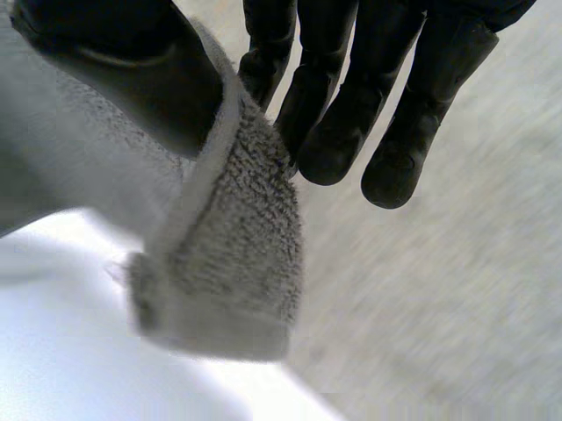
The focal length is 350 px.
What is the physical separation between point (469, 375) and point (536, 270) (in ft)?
0.64

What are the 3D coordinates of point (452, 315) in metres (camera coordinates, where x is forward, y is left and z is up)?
(0.553, -0.281, -0.174)

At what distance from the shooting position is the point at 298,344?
0.66 metres

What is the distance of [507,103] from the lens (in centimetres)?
52.7

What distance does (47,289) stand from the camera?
556 mm

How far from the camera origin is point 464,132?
552 millimetres

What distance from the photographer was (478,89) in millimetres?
544

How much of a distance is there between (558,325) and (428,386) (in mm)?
213

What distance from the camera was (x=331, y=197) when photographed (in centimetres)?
64.3

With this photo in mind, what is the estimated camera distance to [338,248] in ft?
2.08

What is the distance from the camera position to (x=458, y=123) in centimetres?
55.6

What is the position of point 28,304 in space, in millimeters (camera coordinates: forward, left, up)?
(521, 380, -148)

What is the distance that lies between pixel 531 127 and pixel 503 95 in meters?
0.07

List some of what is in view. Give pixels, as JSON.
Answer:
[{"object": "towel", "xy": [227, 263]}]

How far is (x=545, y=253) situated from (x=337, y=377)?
0.40 m
